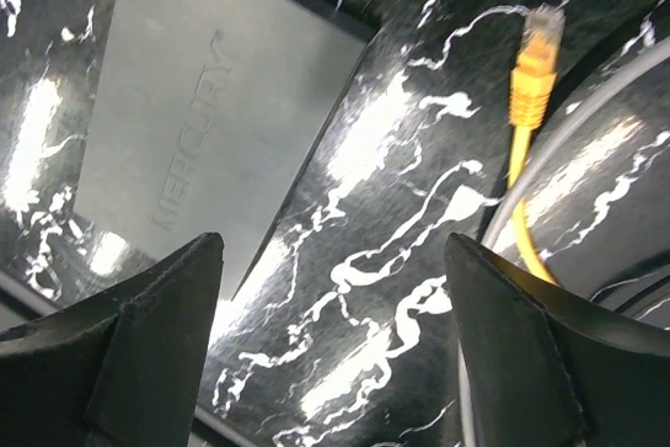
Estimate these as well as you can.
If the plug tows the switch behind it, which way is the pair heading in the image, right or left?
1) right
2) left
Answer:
1) right
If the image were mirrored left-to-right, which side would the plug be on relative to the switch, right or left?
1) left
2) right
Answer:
1) left
